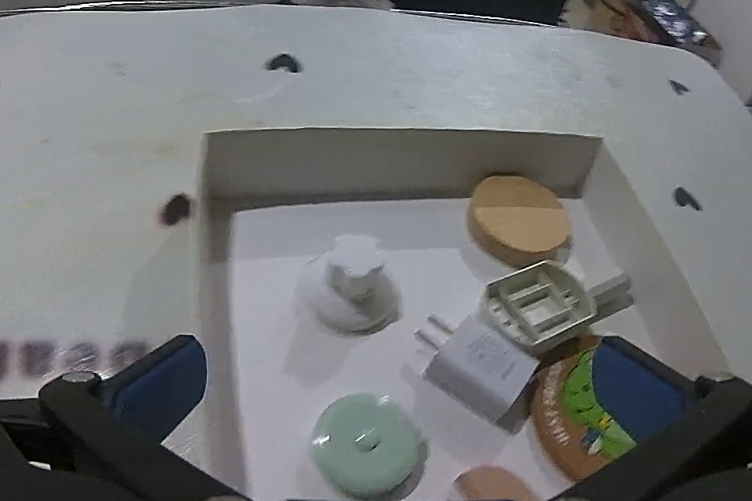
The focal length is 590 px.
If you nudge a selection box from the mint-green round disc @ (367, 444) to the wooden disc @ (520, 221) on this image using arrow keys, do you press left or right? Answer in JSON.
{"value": "right"}
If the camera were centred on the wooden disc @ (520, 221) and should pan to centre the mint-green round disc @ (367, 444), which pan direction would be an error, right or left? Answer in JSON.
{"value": "right"}
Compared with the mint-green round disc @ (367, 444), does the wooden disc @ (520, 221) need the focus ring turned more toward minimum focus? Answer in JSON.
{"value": "no"}
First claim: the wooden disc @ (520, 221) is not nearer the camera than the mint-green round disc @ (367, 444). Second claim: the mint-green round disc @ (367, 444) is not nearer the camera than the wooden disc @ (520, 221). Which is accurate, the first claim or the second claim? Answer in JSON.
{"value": "the first claim"}
